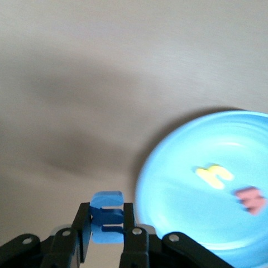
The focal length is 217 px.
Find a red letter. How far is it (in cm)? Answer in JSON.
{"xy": [250, 199], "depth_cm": 24.5}
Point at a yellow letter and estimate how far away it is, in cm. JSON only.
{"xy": [213, 174], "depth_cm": 24.3}
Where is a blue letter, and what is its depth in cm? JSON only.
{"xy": [107, 216], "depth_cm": 14.6}
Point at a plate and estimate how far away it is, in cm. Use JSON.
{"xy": [187, 201], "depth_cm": 25.5}
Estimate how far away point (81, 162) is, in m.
0.256
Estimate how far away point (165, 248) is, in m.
0.106
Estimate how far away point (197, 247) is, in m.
0.102
